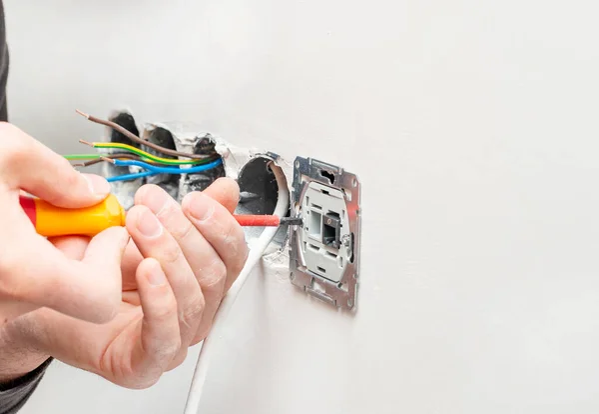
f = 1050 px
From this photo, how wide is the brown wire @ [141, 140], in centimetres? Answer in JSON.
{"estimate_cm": 0.3}

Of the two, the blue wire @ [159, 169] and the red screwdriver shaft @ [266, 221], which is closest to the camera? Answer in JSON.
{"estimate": "red screwdriver shaft"}

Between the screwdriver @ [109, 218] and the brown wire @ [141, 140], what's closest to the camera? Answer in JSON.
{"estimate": "screwdriver"}

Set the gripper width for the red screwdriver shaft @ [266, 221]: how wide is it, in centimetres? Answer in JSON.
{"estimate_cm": 0.6}

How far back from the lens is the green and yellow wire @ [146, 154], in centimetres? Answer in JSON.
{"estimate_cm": 71.6}

